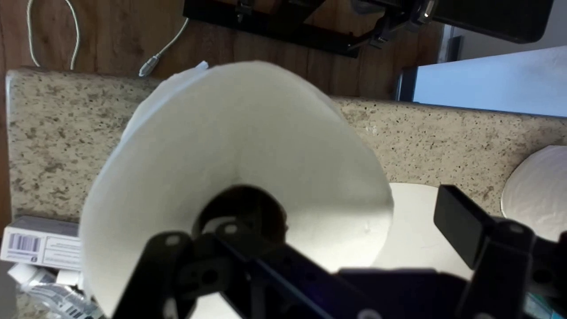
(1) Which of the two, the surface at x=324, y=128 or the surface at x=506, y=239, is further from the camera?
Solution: the surface at x=324, y=128
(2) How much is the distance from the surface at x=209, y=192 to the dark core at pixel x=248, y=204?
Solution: around 17 millimeters
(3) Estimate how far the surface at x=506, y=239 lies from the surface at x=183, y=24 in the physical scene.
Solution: around 1186 millimeters
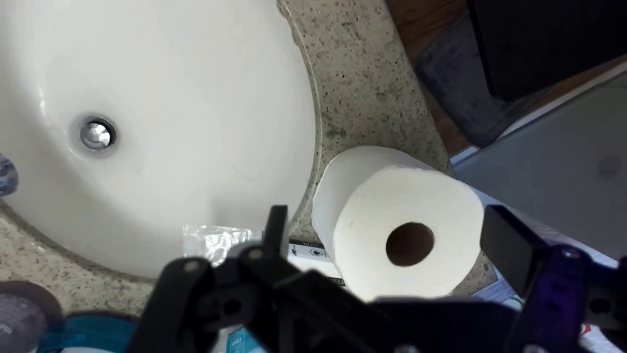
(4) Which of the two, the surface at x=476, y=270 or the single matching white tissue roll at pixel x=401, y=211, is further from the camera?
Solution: the surface at x=476, y=270
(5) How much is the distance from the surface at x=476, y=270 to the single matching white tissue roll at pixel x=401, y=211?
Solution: around 239 millimeters
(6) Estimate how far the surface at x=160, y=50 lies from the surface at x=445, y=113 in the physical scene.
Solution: around 1097 millimeters
